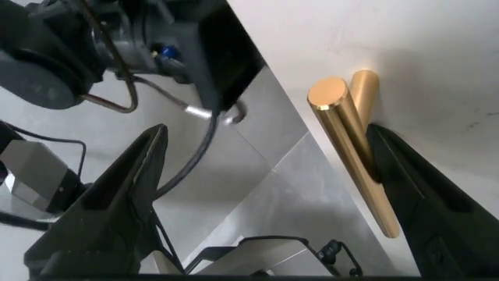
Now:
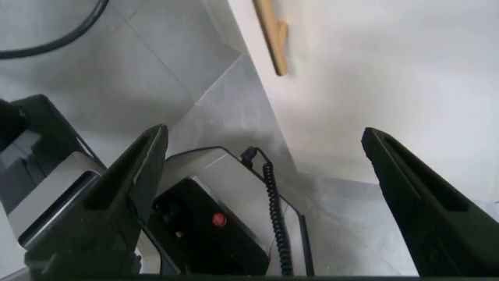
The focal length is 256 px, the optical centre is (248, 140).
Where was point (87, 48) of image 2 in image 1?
[175, 130]
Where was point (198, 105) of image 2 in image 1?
[274, 172]
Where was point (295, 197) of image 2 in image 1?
out of view
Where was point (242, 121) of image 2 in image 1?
[322, 193]
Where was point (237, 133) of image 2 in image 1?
[316, 207]
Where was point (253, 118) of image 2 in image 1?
[334, 191]
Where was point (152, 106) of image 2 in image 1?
[230, 174]
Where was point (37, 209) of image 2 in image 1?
out of view
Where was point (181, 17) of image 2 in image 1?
[259, 93]
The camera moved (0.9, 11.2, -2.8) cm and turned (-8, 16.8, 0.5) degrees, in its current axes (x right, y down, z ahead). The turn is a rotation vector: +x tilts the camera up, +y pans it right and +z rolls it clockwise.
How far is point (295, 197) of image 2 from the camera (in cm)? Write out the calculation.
In image 1: out of view, so can't triangulate
Depth ≈ 69.9 cm
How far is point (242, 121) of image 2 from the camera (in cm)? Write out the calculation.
In image 1: (322, 193)
Lens distortion: small
With the camera's turn undone = (322, 193) rotated by (8, -16.8, -0.5) degrees = (245, 155)
Parallax in y = 155 − 121 = 34 px
Pixels from centre = 155 − 140 = 15 px
Depth = (focal length × move down − pixels from centre × move ahead) ÷ parallax = (256 × 11.2 − 15 × (-2.8)) ÷ 34 = (2867.2 − (-42)) ÷ 34 = 2909.2 ÷ 34 = 85.6 cm
